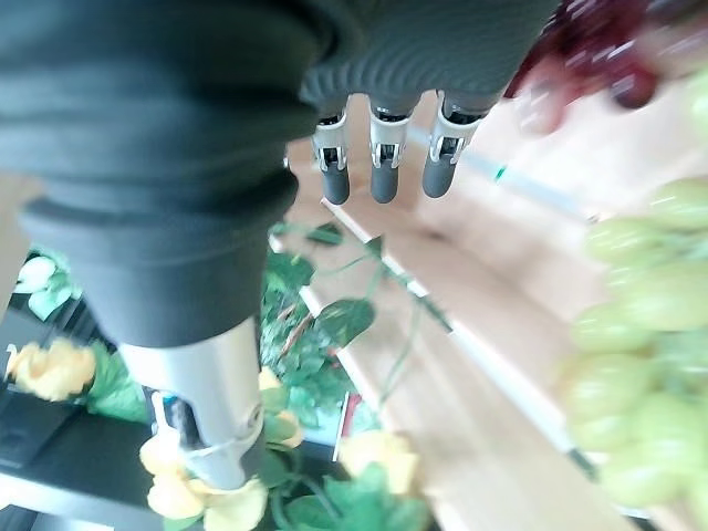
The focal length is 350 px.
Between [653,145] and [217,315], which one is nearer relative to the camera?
[217,315]

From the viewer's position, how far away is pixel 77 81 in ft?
0.131

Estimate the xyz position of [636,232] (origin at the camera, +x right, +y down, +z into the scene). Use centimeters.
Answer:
(12.5, -2.1, 14.7)

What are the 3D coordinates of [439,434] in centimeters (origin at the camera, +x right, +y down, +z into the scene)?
(4.7, 7.0, 16.2)

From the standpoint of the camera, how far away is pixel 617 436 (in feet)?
0.442

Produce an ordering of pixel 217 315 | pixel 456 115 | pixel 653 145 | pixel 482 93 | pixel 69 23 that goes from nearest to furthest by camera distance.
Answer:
pixel 69 23
pixel 217 315
pixel 482 93
pixel 456 115
pixel 653 145

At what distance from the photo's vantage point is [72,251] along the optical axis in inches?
2.09

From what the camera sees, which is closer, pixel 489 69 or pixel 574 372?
pixel 489 69

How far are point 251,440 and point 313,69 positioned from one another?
84mm

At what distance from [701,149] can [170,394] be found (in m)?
0.215

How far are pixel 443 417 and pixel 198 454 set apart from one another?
125 millimetres

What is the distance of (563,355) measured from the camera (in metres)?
0.194

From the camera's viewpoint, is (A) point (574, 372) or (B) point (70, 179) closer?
(B) point (70, 179)

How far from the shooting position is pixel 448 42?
0.225 ft

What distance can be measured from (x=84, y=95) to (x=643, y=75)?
0.178 m

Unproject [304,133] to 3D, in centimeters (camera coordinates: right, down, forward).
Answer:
(-0.6, -2.6, 6.1)

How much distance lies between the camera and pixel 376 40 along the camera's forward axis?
0.213 ft

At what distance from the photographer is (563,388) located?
0.509 ft

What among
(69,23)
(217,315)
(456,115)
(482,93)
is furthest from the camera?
(456,115)

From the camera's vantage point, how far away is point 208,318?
2.52 inches

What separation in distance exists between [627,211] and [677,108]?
5.1cm

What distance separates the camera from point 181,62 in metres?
0.041

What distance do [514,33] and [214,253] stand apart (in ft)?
0.237
